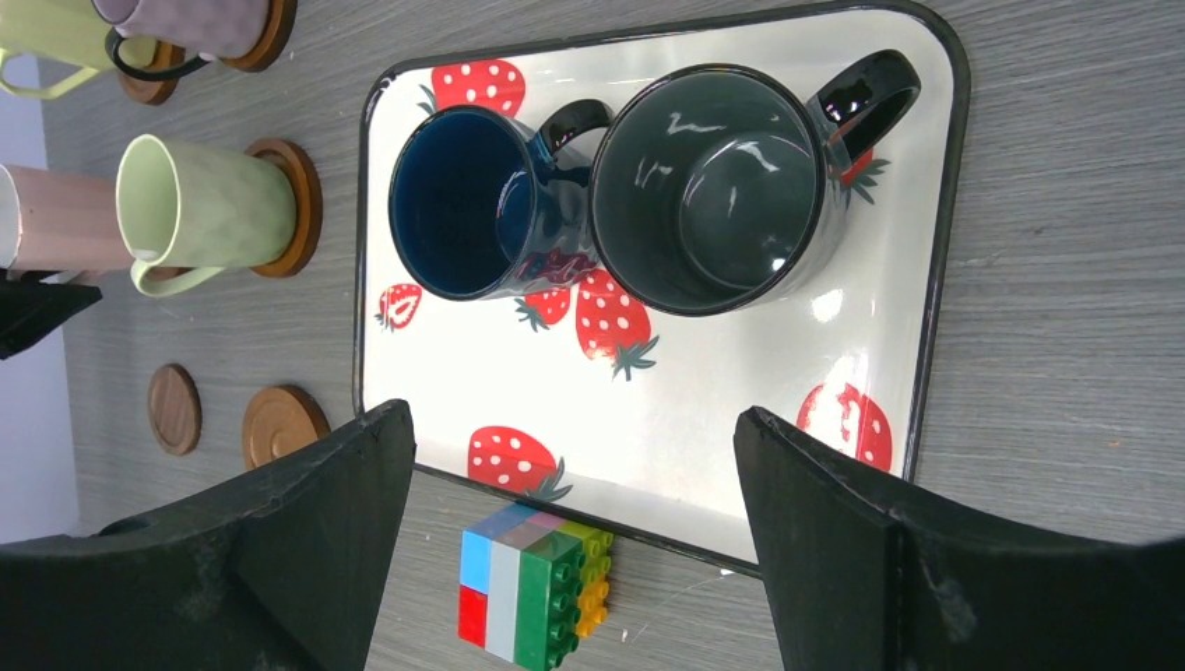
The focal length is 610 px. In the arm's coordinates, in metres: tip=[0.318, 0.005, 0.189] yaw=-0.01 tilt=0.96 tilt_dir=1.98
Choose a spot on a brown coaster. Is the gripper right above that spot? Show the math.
Brown coaster: at (273, 150)
Where the gripper would land: (752, 369)
Offset right in the image ≈ -0.371 m
Offset up in the image ≈ 0.159 m
Image right, in the arm's axes = (cos(yaw), sin(yaw)) = (cos(-0.01), sin(-0.01)) = (1.000, -0.010)
Image up, in the arm's axes = (-sin(yaw), cos(yaw)) = (0.010, 1.000)
Move = offset right · image right + offset up · image up = -0.371 · (1.000, -0.010) + 0.159 · (0.010, 1.000) = (-0.369, 0.163) m
Target = tip + move = (0.318, 0.005) + (-0.369, 0.163) = (-0.051, 0.168) m
Length of the move = √((-0.369)² + 0.163²) = 0.403 m
Lined up (within 0.02 m)? 0.403 ≥ 0.02, so no
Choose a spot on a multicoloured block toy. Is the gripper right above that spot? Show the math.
Multicoloured block toy: at (537, 562)
Where the gripper would land: (752, 369)
Offset right in the image ≈ -0.093 m
Offset up in the image ≈ -0.097 m
Image right, in the arm's axes = (cos(yaw), sin(yaw)) = (cos(-0.01), sin(-0.01)) = (1.000, -0.010)
Image up, in the arm's axes = (-sin(yaw), cos(yaw)) = (0.010, 1.000)
Move = offset right · image right + offset up · image up = -0.093 · (1.000, -0.010) + (-0.097) · (0.010, 1.000) = (-0.094, -0.096) m
Target = tip + move = (0.318, 0.005) + (-0.094, -0.096) = (0.224, -0.091) m
Length of the move = √((-0.094)² + (-0.096)²) = 0.134 m
Lined up (within 0.02 m)? 0.134 ≥ 0.02, so no
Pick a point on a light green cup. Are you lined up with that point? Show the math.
Light green cup: at (203, 196)
Where the gripper would land: (752, 369)
Offset right in the image ≈ -0.340 m
Offset up in the image ≈ 0.108 m
Image right, in the arm's axes = (cos(yaw), sin(yaw)) = (cos(-0.01), sin(-0.01)) = (1.000, -0.010)
Image up, in the arm's axes = (-sin(yaw), cos(yaw)) = (0.010, 1.000)
Move = offset right · image right + offset up · image up = -0.340 · (1.000, -0.010) + 0.108 · (0.010, 1.000) = (-0.339, 0.111) m
Target = tip + move = (0.318, 0.005) + (-0.339, 0.111) = (-0.021, 0.116) m
Length of the move = √((-0.339)² + 0.111²) = 0.357 m
Lined up (within 0.02 m)? 0.357 ≥ 0.02, so no
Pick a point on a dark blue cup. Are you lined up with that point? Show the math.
Dark blue cup: at (491, 234)
Where the gripper would land: (752, 369)
Offset right in the image ≈ -0.146 m
Offset up in the image ≈ 0.076 m
Image right, in the arm's axes = (cos(yaw), sin(yaw)) = (cos(-0.01), sin(-0.01)) = (1.000, -0.010)
Image up, in the arm's axes = (-sin(yaw), cos(yaw)) = (0.010, 1.000)
Move = offset right · image right + offset up · image up = -0.146 · (1.000, -0.010) + 0.076 · (0.010, 1.000) = (-0.145, 0.077) m
Target = tip + move = (0.318, 0.005) + (-0.145, 0.077) = (0.173, 0.082) m
Length of the move = √((-0.145)² + 0.077²) = 0.164 m
Lined up (within 0.02 m)? 0.164 ≥ 0.02, so no
